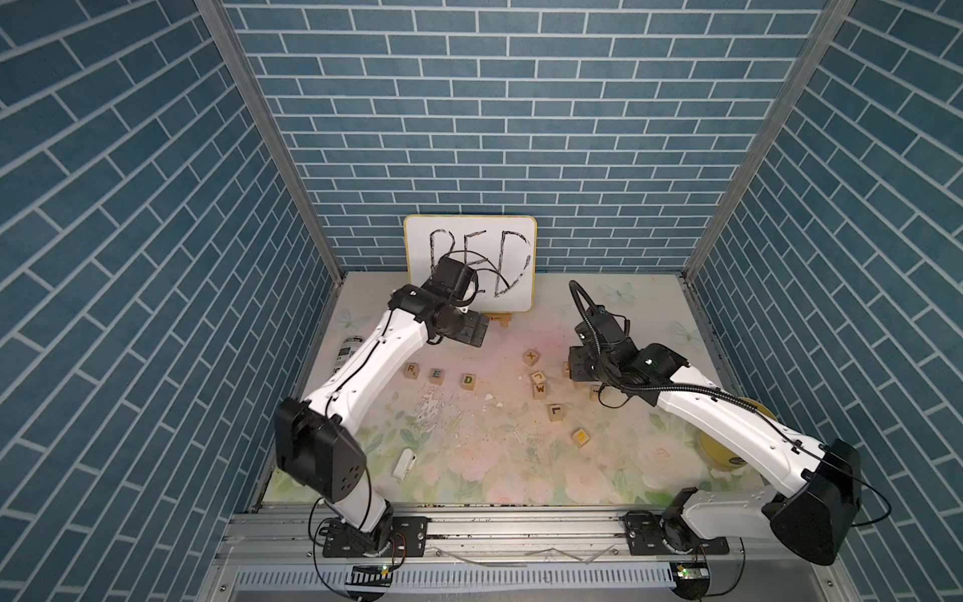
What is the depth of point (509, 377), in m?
0.99
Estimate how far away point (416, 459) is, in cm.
84.8
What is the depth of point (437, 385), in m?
0.97
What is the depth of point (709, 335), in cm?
114.7
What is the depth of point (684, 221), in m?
1.12
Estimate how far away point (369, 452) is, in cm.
86.7
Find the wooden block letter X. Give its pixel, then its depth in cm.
(530, 357), 99.9 cm
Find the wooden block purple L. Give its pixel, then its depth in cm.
(556, 412), 90.3 cm
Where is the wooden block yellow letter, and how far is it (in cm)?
(581, 436), 85.9 cm
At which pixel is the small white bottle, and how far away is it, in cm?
(408, 457), 82.0 cm
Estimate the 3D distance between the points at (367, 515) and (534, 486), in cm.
36.4
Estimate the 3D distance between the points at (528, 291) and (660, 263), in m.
0.52
